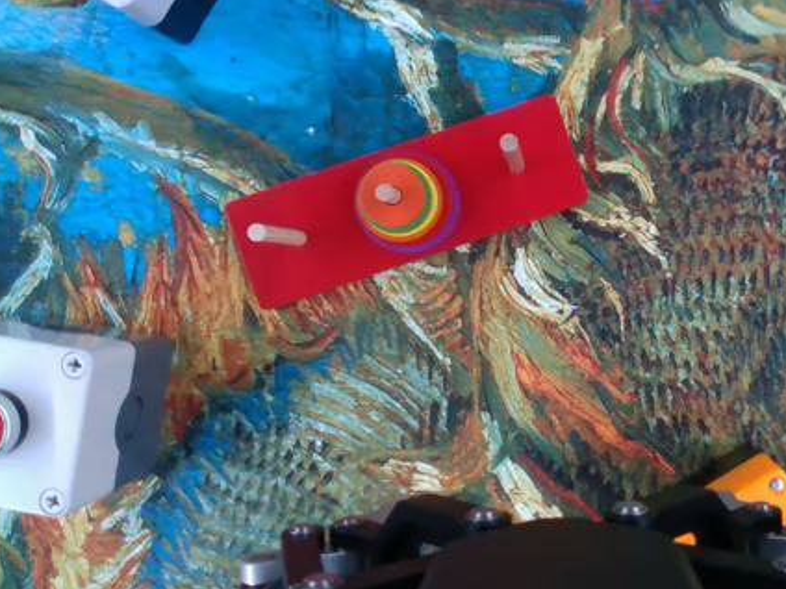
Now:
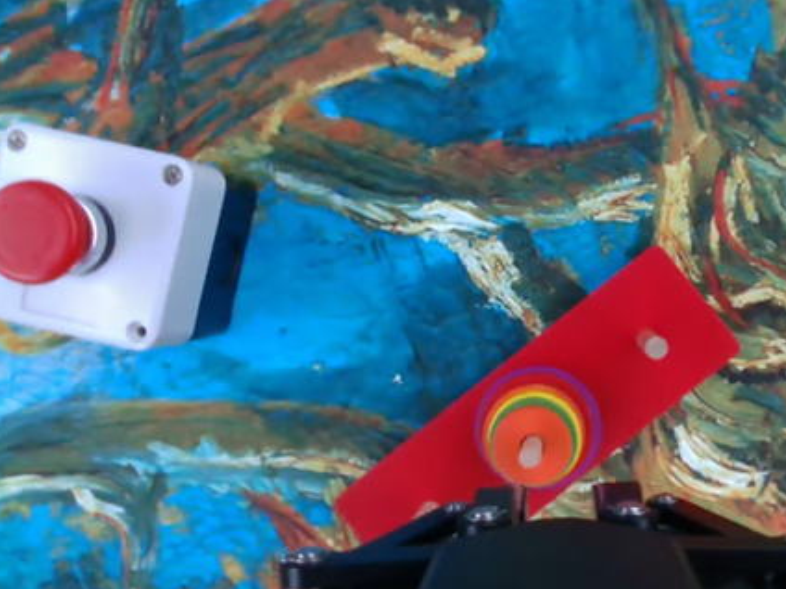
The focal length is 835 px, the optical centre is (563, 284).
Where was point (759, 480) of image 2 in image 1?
[567, 311]
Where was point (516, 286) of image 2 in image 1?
[432, 91]
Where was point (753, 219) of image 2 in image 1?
[636, 106]
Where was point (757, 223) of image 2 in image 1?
[638, 110]
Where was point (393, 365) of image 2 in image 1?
[311, 119]
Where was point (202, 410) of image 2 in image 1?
[147, 99]
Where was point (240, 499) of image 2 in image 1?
[151, 180]
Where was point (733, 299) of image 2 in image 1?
[598, 163]
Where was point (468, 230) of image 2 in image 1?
[409, 33]
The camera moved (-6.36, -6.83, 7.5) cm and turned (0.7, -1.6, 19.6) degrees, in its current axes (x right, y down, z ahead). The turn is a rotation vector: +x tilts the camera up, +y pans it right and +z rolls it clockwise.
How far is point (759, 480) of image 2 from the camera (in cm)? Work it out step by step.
Match in image 1: (567, 311)
Lens distortion: small
With the camera's turn undone = (567, 311) rotated by (-0.7, 1.6, -19.6) degrees = (600, 314)
Shift in y = 314 - 480 = -166 px
Pixels from centre = 314 - 284 = 30 px
Depth = (focal length × move down - pixels from centre × move ahead) / shift = (835 × (-6.83) - 30 × 7.5) / (-166) = (-5703.05 - 225) / (-166) = -5928.05 / (-166) = 35.7 cm
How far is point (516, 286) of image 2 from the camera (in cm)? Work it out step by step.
Match in image 1: (432, 91)
Lens distortion: small
With the camera's turn undone = (432, 91) rotated by (-0.7, 1.6, -19.6) degrees = (401, 153)
Shift in y = 153 - 286 = -133 px
Pixels from centre = 153 - 284 = -131 px
Depth = (focal length × move down - pixels from centre × move ahead) / shift = (835 × (-6.83) - (-131) × 7.5) / (-133) = (-5703.05 - (-982.5)) / (-133) = -4720.55 / (-133) = 35.5 cm
